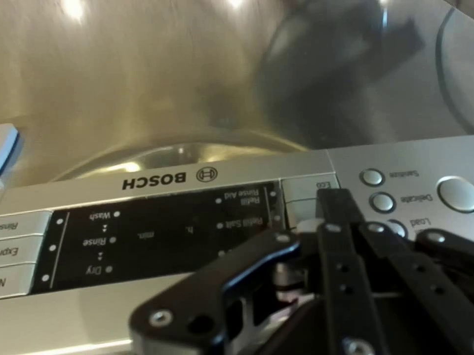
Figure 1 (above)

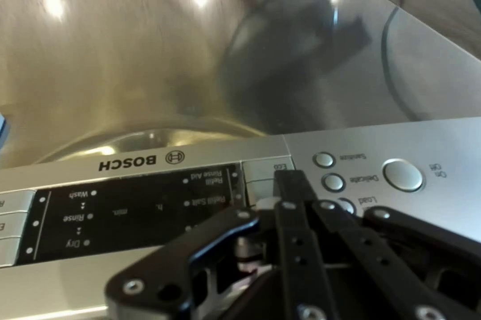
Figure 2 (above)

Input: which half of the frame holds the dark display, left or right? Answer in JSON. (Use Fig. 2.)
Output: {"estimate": "left"}
